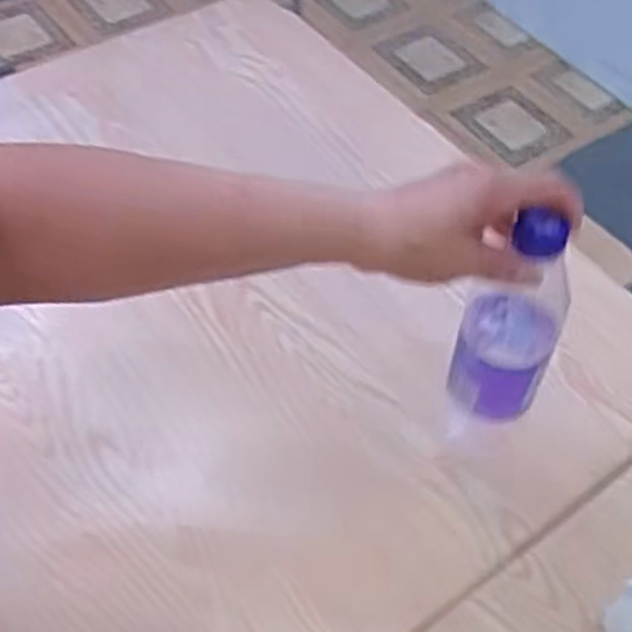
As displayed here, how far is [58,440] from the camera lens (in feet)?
2.095

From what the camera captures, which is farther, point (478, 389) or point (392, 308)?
point (392, 308)

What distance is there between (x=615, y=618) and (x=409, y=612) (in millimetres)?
136

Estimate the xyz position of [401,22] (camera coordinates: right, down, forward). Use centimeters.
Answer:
(21.9, -77.4, 226.1)

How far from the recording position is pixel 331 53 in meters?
0.991

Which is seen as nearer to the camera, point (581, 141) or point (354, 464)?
point (354, 464)

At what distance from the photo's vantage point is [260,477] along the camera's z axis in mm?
651

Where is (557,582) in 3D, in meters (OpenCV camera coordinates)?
(0.174, 0.195, 0.627)

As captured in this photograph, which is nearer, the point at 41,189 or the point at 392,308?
the point at 41,189

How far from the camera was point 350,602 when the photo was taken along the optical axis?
0.597 m

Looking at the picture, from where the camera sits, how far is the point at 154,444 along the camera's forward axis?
2.150 ft

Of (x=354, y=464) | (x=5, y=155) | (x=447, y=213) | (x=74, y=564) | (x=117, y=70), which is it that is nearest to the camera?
(x=5, y=155)

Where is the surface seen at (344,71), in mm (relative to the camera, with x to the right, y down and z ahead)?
(31, -279, 967)

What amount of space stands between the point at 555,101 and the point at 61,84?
161.1 centimetres

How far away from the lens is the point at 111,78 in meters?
0.911

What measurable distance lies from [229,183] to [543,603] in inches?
15.19

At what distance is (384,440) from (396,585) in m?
0.121

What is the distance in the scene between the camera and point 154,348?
0.708 m

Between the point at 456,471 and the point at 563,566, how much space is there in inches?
4.02

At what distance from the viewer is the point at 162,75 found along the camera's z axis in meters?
0.933

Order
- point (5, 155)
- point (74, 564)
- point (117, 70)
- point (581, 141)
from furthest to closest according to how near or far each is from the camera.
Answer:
point (581, 141)
point (117, 70)
point (74, 564)
point (5, 155)

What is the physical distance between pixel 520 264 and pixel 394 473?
236mm

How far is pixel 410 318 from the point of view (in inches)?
29.27
